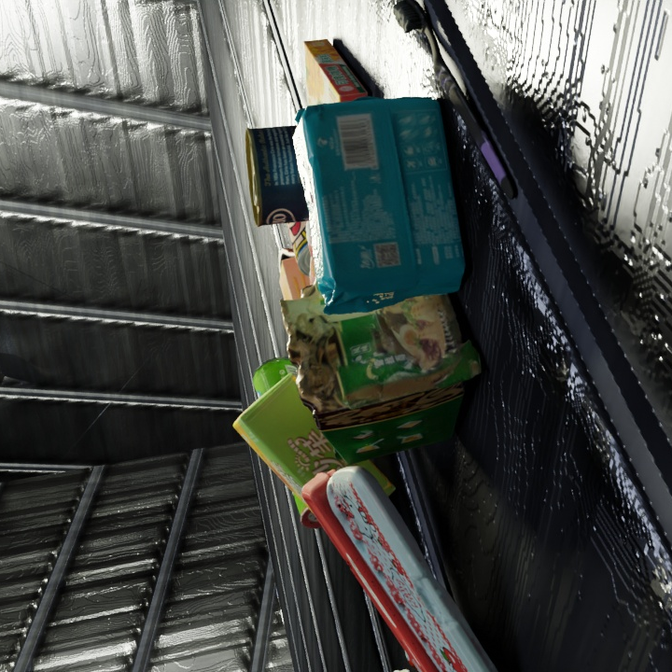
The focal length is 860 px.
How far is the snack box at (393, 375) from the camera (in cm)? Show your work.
Edge pixels: (288, 358), (480, 358)
Actual size ≈ 13.3 cm
Size in the image = 480 - 288 = 192 px
Depth = focal length × actual size / size in the image = 860 × 13.3 / 192 = 59.6 cm
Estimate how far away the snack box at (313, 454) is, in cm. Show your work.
Edge pixels: (283, 377), (390, 493)
Actual size ≈ 17.0 cm
Size in the image = √((390 - 283)² + (493 - 377)²) = 158 px
Depth = focal length × actual size / size in the image = 860 × 17.0 / 158 = 92.5 cm
